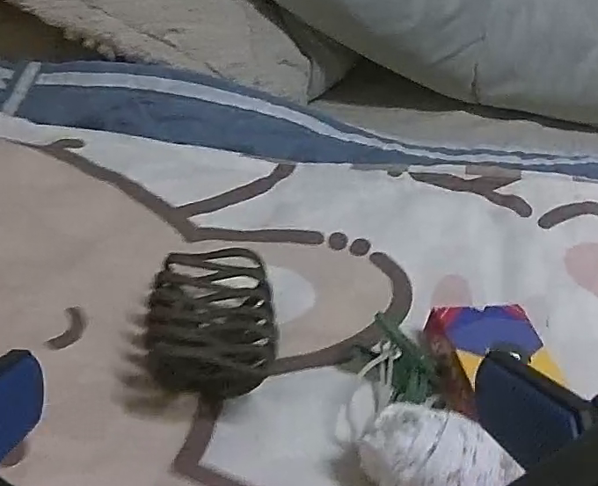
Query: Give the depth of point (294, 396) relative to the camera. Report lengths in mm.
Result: ~321 mm
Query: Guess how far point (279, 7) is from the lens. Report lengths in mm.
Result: ~560 mm
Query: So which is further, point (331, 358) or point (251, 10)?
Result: point (251, 10)
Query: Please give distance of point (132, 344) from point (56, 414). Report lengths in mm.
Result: ~61 mm
